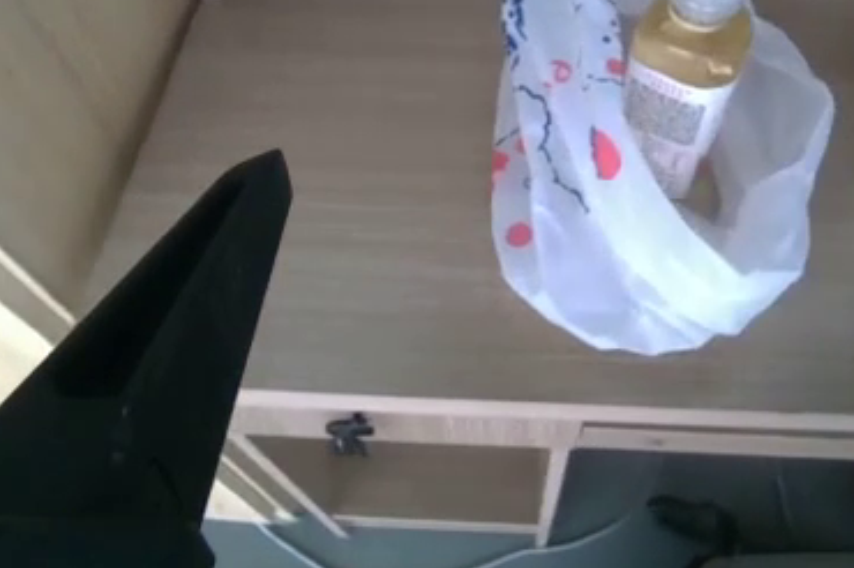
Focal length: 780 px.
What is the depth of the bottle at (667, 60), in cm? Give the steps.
True size: about 6.1 cm
Edges: (631, 46), (733, 87)
Size in pixels = sqrt((733 - 631)^2 + (87 - 46)^2) = 110 px
Depth = focal length * true size / size in pixels = 780 * 6.1 / 110 = 43.3 cm
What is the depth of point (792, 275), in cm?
39.3
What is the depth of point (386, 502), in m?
0.999
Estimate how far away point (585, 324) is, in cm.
44.3
